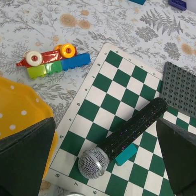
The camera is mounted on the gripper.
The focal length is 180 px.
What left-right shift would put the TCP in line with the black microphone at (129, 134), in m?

0.045 metres to the right

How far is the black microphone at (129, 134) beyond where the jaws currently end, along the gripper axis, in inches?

3.2 inches

